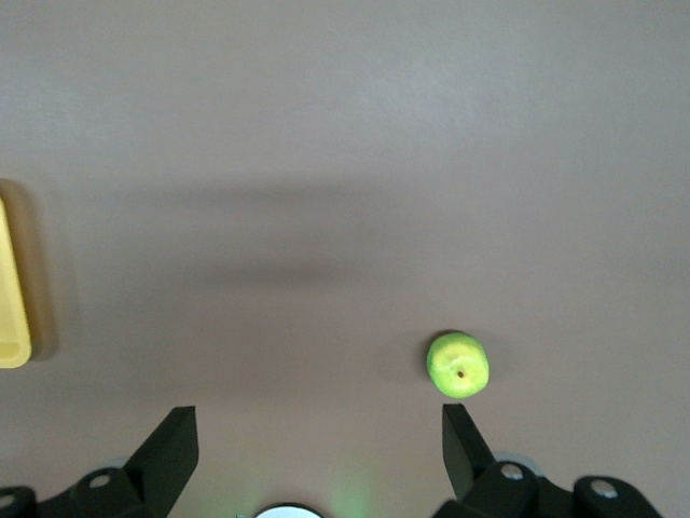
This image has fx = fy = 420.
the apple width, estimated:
76 mm
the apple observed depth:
527 mm
